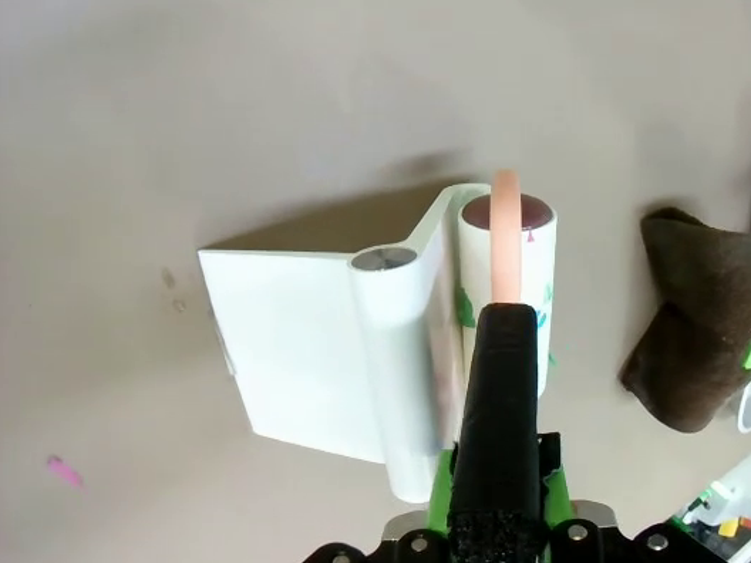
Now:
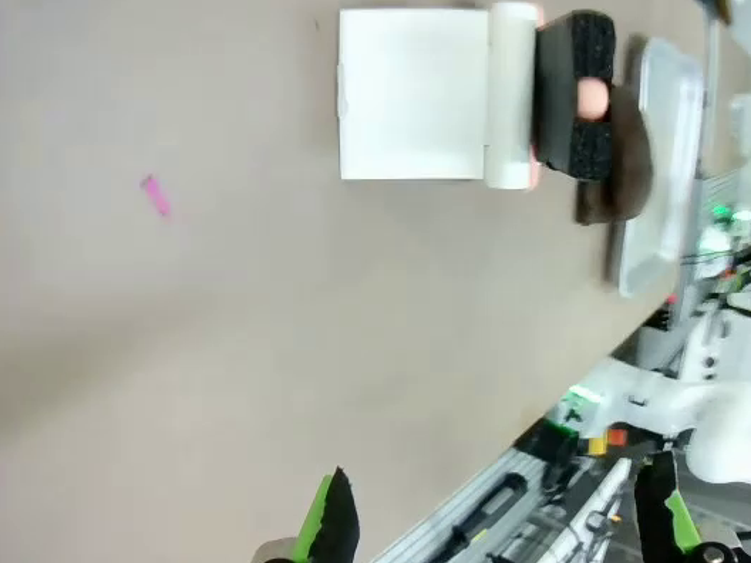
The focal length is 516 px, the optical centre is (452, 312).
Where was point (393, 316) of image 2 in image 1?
[363, 528]
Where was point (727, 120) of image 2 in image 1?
out of view
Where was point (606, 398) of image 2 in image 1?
[736, 496]
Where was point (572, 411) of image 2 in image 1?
[700, 499]
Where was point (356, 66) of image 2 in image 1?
[233, 322]
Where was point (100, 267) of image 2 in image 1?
[41, 516]
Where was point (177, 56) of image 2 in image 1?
[35, 355]
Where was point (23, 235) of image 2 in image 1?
out of view
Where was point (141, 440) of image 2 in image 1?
out of view
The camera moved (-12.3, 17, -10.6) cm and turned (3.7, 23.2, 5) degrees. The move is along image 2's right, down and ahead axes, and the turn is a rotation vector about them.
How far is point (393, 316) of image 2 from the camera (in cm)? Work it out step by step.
In image 1: (363, 528)
Lens distortion: too large to triangulate
Depth by eye: about 36.9 cm
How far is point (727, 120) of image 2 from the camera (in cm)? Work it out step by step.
In image 1: out of view, so can't triangulate
Depth by eye: about 189.5 cm
